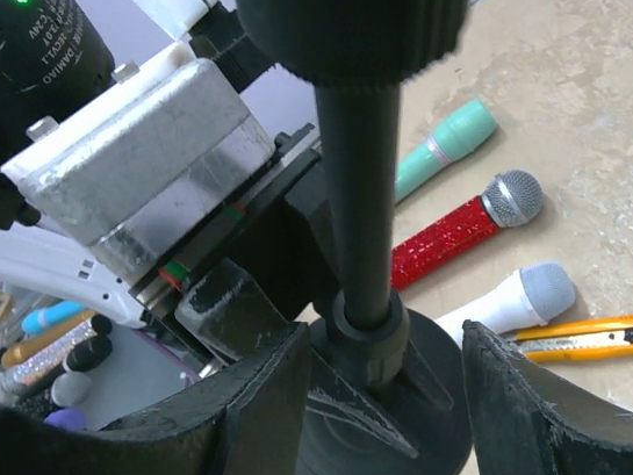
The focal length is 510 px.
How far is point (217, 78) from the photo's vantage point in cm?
10.5

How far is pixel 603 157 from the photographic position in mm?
423

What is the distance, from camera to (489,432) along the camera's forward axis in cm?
9.7

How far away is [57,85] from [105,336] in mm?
718

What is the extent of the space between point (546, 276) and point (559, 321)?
4.7 centimetres

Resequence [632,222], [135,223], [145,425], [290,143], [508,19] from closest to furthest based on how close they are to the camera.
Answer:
[145,425], [135,223], [290,143], [632,222], [508,19]

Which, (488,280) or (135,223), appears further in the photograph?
(488,280)

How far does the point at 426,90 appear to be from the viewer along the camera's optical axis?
61.2cm

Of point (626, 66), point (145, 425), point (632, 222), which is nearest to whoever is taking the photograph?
point (145, 425)

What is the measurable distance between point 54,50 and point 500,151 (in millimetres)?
434

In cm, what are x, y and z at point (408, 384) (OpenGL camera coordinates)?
(3.7, -6.0, -20.1)

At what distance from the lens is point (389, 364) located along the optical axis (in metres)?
0.141

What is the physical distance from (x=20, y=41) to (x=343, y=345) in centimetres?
12.2

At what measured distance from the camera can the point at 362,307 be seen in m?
0.118

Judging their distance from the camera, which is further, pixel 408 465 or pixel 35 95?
pixel 408 465

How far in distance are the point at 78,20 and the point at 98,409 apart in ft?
2.349

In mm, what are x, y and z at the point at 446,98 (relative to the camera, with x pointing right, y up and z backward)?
(155, 166, -585)

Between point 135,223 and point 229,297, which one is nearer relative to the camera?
point 135,223

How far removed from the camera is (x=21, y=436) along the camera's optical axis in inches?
1.53

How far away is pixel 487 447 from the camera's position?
0.100 m

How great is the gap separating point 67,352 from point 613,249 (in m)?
0.772

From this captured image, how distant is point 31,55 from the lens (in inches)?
6.11

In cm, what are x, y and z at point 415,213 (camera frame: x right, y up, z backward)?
(10.9, 2.7, -54.3)
